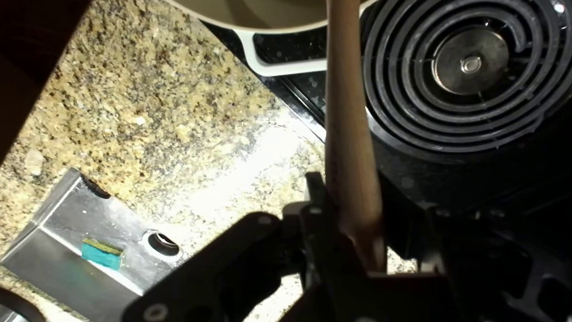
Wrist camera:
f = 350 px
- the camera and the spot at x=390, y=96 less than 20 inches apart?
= yes
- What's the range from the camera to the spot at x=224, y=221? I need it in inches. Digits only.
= 24
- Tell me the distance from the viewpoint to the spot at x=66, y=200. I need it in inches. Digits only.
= 36
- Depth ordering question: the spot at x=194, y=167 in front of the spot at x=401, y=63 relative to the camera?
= no
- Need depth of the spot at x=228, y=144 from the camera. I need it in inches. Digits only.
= 20
